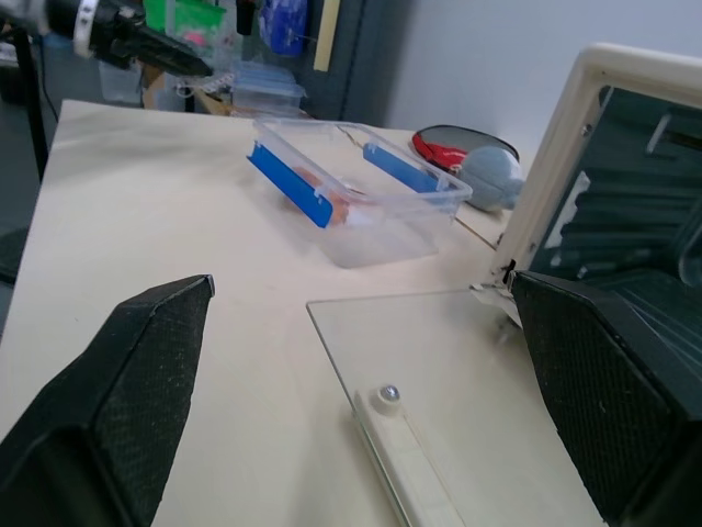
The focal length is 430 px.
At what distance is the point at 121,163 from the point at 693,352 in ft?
1.64

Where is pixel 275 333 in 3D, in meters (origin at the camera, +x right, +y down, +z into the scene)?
(-0.043, 0.045, 0.272)

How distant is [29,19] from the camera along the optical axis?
36.7cm

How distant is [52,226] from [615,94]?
1.256ft

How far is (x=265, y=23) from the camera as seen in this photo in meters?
1.08

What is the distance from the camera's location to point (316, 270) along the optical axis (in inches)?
13.44

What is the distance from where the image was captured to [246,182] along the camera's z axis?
450 millimetres

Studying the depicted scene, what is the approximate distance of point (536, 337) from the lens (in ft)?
0.30

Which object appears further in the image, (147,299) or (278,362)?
(278,362)

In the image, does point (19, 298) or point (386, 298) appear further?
point (386, 298)

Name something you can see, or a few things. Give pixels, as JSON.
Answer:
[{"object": "oven door", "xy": [428, 351]}]

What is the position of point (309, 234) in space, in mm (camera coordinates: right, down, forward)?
(-31, -24, 385)

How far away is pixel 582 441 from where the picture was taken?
0.07 m

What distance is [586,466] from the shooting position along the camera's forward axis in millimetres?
72

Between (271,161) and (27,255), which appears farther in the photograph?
(271,161)

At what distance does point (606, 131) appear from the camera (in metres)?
0.26

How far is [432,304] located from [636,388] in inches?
11.02

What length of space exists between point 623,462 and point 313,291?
0.862 feet
